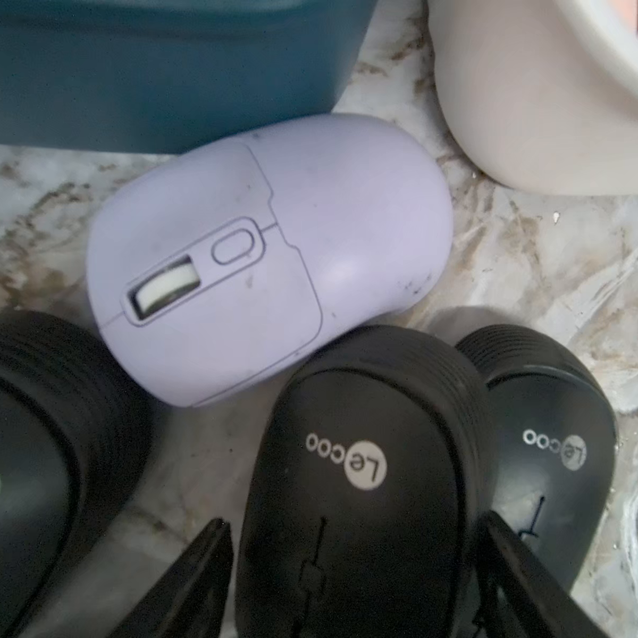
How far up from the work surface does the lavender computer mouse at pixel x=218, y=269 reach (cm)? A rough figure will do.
4
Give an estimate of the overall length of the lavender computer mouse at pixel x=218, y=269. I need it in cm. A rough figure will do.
10
